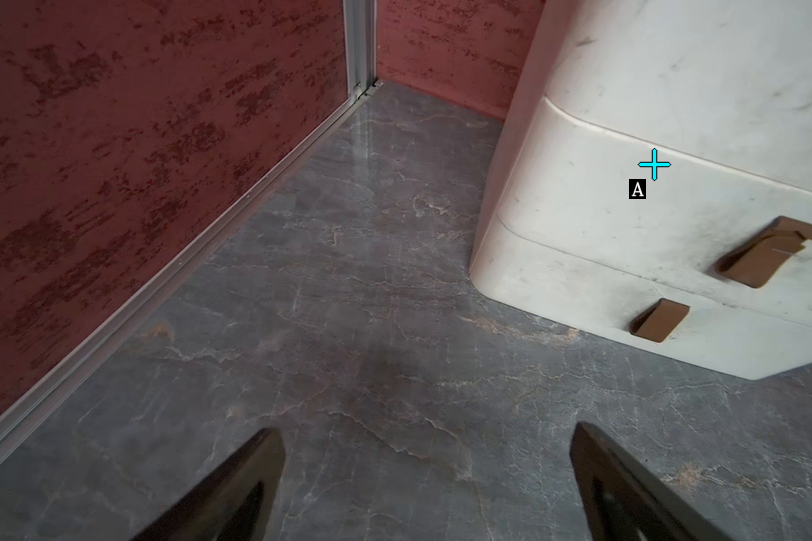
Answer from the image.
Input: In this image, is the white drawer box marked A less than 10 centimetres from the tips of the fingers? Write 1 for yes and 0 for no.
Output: 0
